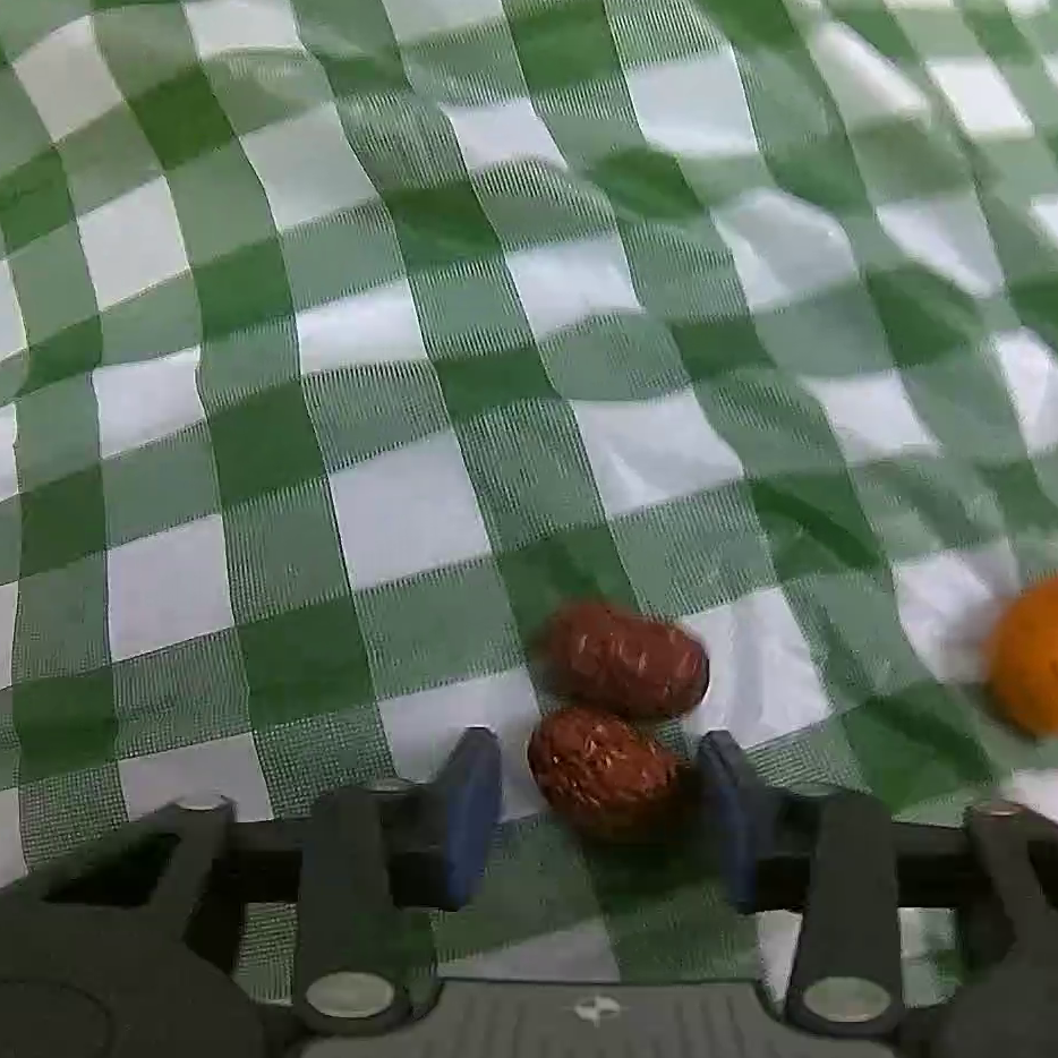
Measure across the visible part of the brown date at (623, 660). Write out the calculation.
True size ≈ 3.5 cm
Edge pixels: (544, 635), (706, 688)
Size in the image = √((706 − 544)² + (688 − 635)²) = 170 px
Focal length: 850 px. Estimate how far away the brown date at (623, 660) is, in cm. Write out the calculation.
Distance = focal length × true size / size in the image = 850 × 3.5 / 170 = 17.5 cm
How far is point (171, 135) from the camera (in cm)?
19.7
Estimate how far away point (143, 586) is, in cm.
17.9
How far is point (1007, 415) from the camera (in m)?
0.201
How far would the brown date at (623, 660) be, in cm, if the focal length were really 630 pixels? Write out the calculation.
Distance = focal length × true size / size in the image = 630 × 3.5 / 170 = 13.0 cm
